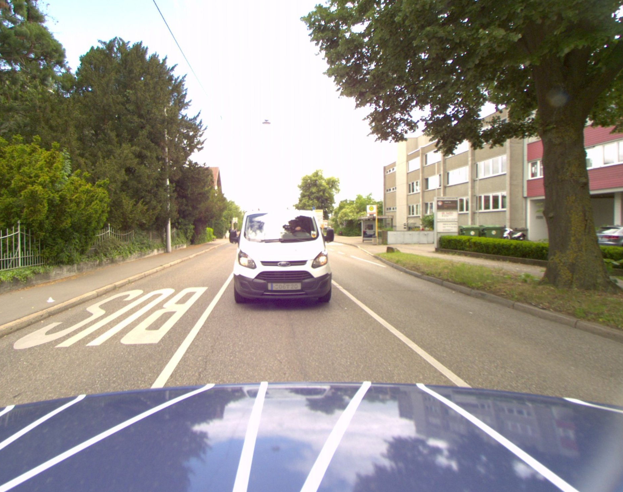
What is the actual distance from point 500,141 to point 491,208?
25.5 metres

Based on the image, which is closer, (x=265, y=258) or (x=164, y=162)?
(x=265, y=258)

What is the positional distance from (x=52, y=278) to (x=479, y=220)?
3472cm

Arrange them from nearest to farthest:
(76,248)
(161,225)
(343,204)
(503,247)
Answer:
(76,248)
(503,247)
(161,225)
(343,204)

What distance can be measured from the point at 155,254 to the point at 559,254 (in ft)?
52.1

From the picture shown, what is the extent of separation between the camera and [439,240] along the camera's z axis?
18.7 metres

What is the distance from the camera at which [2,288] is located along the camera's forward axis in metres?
5.97

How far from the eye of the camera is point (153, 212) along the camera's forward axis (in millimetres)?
14426

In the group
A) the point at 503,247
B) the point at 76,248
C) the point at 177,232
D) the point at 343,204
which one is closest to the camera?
the point at 76,248

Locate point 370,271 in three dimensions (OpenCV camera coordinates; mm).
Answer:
(2189, 948, 12447)

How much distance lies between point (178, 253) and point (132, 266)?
231 inches

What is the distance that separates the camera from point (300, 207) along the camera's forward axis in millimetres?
67964

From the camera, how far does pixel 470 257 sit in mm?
16058

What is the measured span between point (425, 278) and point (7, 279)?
37.4 ft

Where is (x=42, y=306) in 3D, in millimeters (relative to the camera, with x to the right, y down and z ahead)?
(-5820, 1313, 5826)

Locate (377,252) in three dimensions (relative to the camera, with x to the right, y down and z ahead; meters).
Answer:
(4.21, 0.35, 21.22)

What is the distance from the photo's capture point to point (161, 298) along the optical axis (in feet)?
23.6

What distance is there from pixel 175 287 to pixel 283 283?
4.74m

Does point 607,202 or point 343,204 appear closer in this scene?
point 607,202

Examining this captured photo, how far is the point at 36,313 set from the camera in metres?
5.36

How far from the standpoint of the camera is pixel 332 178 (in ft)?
221

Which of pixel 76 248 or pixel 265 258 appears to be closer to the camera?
pixel 265 258

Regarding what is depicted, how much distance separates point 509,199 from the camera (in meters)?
28.7
